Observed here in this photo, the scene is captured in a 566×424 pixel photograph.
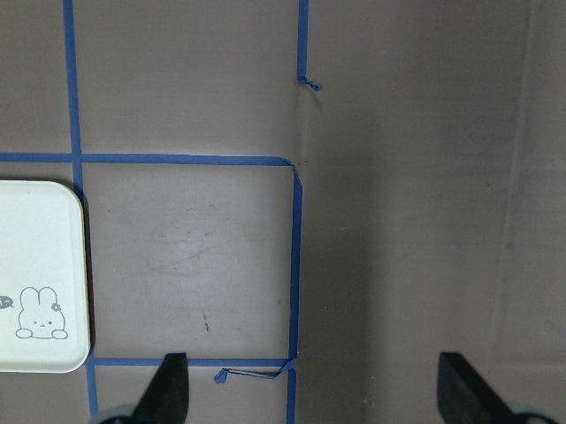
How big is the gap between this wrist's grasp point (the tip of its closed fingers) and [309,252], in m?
0.308

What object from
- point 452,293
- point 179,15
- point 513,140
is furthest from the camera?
point 452,293

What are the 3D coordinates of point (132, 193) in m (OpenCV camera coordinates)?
(-0.168, -0.023, 0.451)

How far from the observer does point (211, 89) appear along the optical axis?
0.433m

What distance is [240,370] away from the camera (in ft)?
1.610

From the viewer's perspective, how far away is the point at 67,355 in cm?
48.0

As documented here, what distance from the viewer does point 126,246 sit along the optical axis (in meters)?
0.461

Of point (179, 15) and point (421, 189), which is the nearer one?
point (179, 15)

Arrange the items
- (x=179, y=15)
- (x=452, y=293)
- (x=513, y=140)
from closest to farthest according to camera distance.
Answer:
(x=179, y=15) < (x=513, y=140) < (x=452, y=293)

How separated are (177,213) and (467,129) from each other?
0.331 m

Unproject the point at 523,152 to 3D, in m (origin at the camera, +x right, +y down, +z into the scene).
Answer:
(0.264, -0.068, 0.453)

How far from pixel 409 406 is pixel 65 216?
1.519 feet

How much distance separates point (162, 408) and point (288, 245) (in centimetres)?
35.4

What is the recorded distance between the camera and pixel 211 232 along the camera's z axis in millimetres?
461

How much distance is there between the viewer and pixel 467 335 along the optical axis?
49.0 cm

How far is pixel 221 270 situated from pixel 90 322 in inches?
6.50

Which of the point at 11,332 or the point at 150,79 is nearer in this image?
the point at 150,79

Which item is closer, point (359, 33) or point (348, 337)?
point (359, 33)

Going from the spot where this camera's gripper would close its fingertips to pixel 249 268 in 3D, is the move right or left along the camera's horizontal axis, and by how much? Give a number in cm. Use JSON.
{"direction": "left", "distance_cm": 5.3}

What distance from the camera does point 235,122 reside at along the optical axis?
44.0cm

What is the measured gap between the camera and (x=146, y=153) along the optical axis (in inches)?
17.46

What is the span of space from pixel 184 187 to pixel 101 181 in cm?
9.0

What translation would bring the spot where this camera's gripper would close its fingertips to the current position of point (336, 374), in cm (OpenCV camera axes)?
(4.9, 13.6, 33.5)

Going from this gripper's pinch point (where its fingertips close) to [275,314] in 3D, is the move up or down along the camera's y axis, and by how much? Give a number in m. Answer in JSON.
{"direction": "down", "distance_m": 0.060}

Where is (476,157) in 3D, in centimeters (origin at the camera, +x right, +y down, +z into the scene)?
(21.1, -6.2, 45.3)

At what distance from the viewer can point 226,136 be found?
44.2 centimetres

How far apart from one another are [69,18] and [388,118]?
34.6cm
